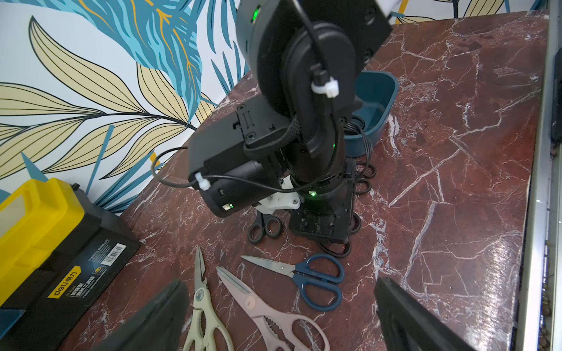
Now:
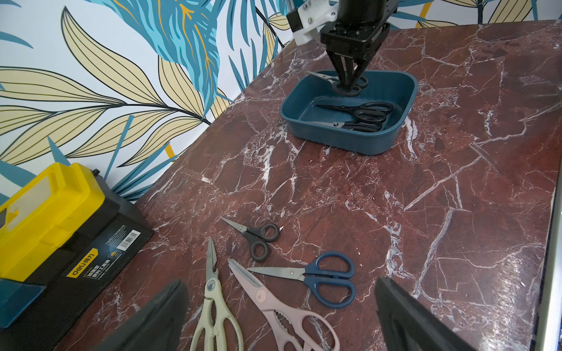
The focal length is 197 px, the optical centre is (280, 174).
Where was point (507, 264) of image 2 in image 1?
[487, 254]
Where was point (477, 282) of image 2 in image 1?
[460, 274]
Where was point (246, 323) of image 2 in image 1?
[236, 331]
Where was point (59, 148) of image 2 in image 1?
[34, 164]
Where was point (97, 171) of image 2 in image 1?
[76, 185]
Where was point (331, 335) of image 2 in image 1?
[320, 337]
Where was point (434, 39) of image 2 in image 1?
[412, 34]
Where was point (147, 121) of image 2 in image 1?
[129, 130]
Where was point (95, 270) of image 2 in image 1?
[79, 288]
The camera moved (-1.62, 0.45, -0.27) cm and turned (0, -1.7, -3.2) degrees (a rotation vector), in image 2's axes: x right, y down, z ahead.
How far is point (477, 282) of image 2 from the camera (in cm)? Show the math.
Same point in image 1: (460, 274)
Lens distortion: small, but non-square pixels can throw off triangulation
Estimated depth ≈ 22.8 cm
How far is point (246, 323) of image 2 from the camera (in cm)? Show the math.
Same point in image 1: (236, 331)
Lens distortion: small, but non-square pixels can throw off triangulation
Estimated depth ≈ 28.5 cm
